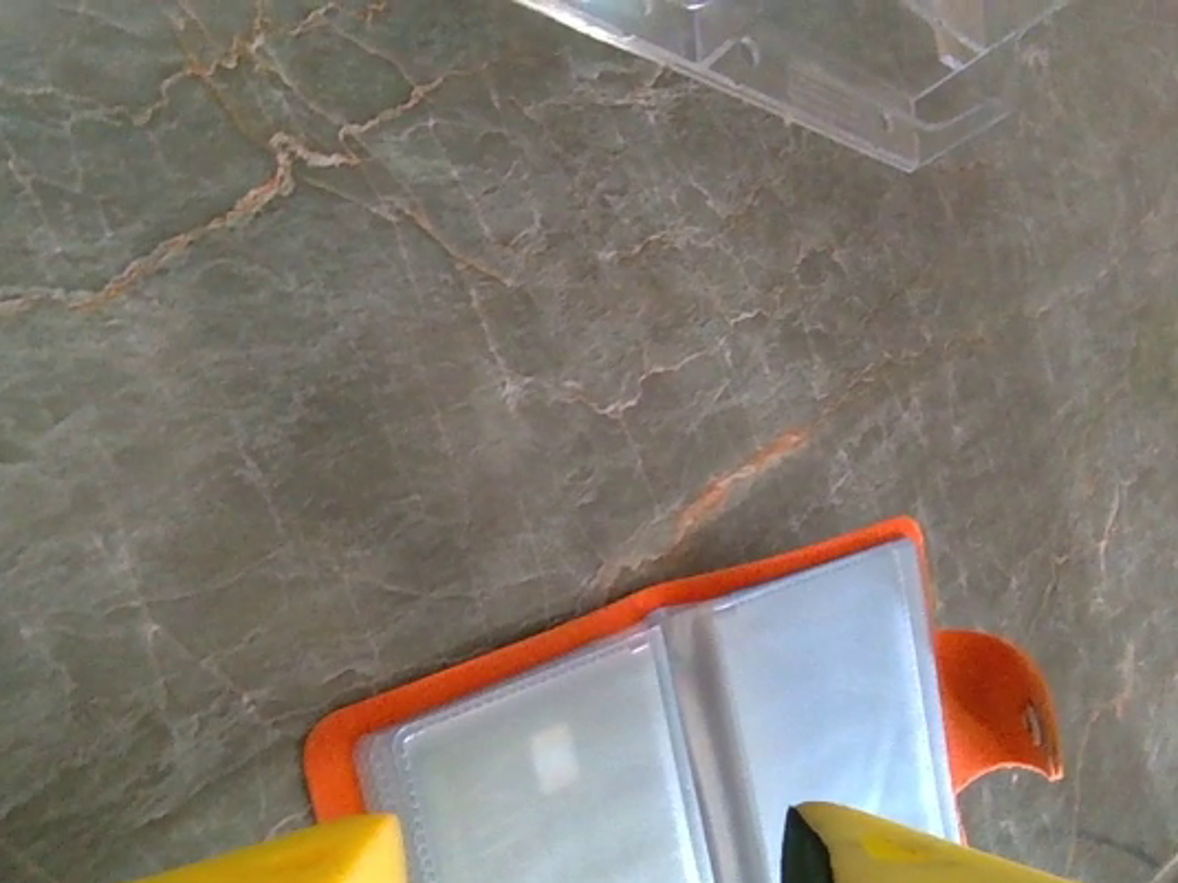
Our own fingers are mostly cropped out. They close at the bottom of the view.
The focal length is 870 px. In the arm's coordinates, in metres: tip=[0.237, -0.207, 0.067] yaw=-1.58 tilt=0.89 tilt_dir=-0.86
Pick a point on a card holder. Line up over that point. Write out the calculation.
Card holder: at (767, 685)
Spot straight below the gripper: (367, 783)
Offset right in the image ≈ 0.084 m
Offset up in the image ≈ 0.009 m
Image right, in the arm's axes = (cos(yaw), sin(yaw)) = (cos(-1.58), sin(-1.58)) = (-0.009, -1.000)
Image up, in the arm's axes = (-sin(yaw), cos(yaw)) = (1.000, -0.009)
Move = offset right × image right + offset up × image up = 0.084 × (-0.009, -1.000) + 0.009 × (1.000, -0.009) = (0.008, -0.084) m
New position = tip + move = (0.237, -0.207) + (0.008, -0.084) = (0.245, -0.291) m
Length of the move = √(0.008² + (-0.084)²) = 0.084 m
Lined up before moving (within 0.02 m)? 0.084 ≥ 0.02, so no
